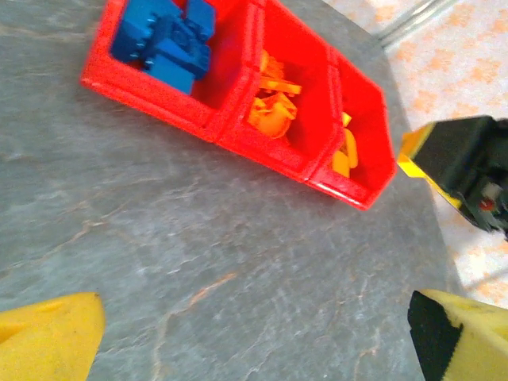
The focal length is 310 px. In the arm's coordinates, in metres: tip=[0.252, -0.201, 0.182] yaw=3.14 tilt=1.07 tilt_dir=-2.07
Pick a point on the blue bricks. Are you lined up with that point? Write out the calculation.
Blue bricks: at (167, 40)
Where the gripper would land if lowered straight down: (95, 322)
Error right in the image ≈ 0.003 m
Error up in the image ≈ 0.224 m
Image right, in the arm's axes = (cos(yaw), sin(yaw)) = (cos(3.14), sin(3.14)) = (-1.000, 0.002)
Image up, in the arm's axes = (-sin(yaw), cos(yaw)) = (-0.002, -1.000)
Move = error right × image right + error up × image up = 0.003 × (-1.000, 0.002) + 0.224 × (-0.002, -1.000) = (-0.003, -0.224) m
Target = tip + move = (0.252, -0.201) + (-0.003, -0.224) = (0.249, -0.425) m
Length of the move = √((-0.003)² + (-0.224)²) = 0.224 m
Lined up (within 0.02 m)? 0.224 ≥ 0.02, so no
